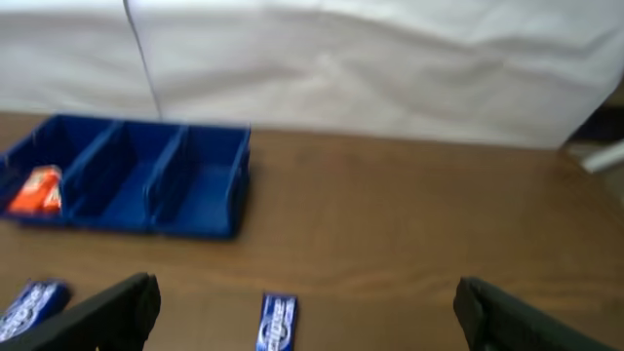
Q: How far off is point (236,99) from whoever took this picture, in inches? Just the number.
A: 22.5
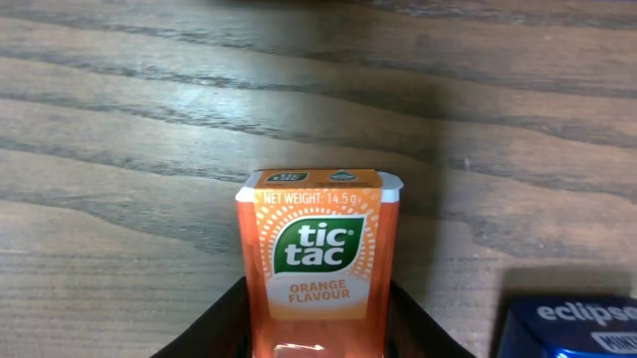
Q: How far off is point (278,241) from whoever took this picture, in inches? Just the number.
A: 3.0
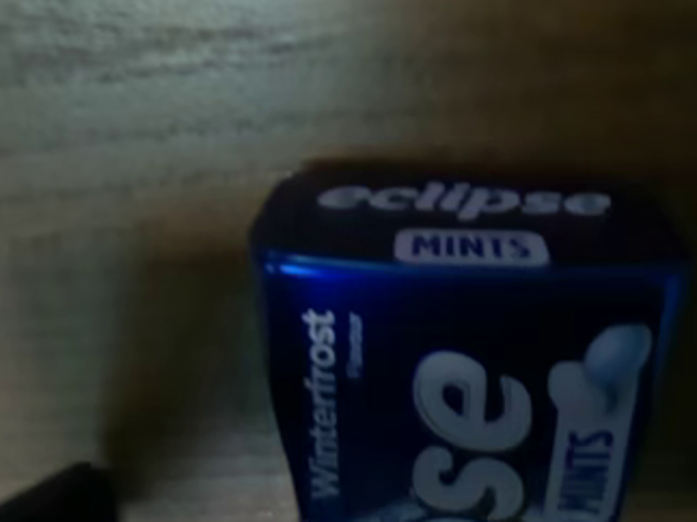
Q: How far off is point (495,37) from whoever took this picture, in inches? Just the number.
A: 2.8
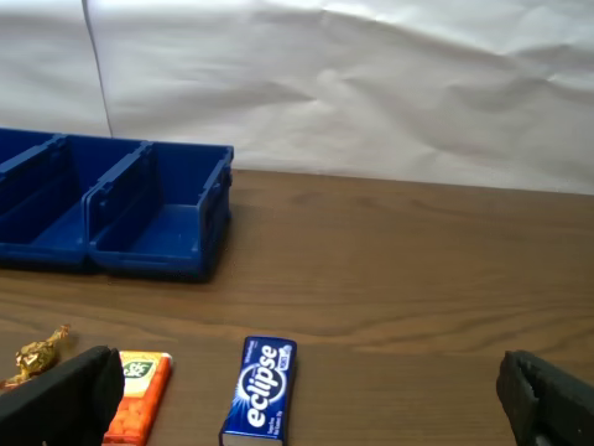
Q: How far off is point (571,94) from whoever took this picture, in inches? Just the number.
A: 21.4
